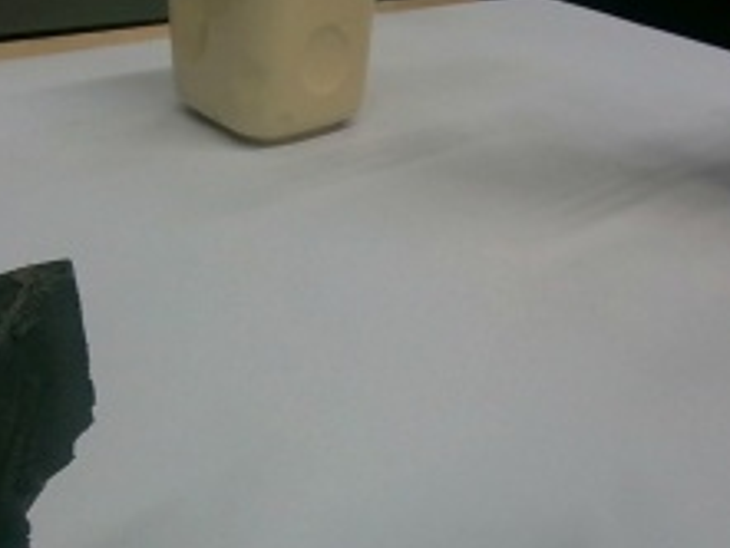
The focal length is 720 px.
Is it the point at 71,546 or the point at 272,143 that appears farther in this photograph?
the point at 272,143

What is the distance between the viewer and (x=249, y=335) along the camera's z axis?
235 mm

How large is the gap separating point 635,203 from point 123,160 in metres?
0.245

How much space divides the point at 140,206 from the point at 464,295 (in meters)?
0.139

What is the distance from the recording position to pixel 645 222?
1.085 ft

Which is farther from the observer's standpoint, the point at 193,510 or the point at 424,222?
the point at 424,222

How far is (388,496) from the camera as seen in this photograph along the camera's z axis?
0.609 feet

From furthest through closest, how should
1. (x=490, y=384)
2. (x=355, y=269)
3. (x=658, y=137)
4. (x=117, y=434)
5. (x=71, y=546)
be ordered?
(x=658, y=137) → (x=355, y=269) → (x=490, y=384) → (x=117, y=434) → (x=71, y=546)

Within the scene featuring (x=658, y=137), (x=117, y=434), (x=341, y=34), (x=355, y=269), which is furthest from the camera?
(x=658, y=137)

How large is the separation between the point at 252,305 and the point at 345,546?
3.91 inches

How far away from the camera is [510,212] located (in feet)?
1.068

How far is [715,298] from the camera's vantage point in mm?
282

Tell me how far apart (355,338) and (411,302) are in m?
0.031

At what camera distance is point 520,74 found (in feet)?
1.652

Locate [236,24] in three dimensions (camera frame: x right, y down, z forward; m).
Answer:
(-0.059, -0.114, 0.325)

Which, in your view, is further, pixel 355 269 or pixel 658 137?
pixel 658 137

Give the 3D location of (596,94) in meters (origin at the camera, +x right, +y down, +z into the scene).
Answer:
(0.158, -0.123, 0.487)

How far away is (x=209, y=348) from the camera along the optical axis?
227mm

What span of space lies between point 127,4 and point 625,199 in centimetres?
175.3

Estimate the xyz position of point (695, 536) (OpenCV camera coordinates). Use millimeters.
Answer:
(85, 68, 185)

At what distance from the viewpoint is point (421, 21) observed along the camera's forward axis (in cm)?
60.8

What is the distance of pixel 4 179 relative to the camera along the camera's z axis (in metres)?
0.306

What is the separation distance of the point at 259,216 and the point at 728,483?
7.72 inches
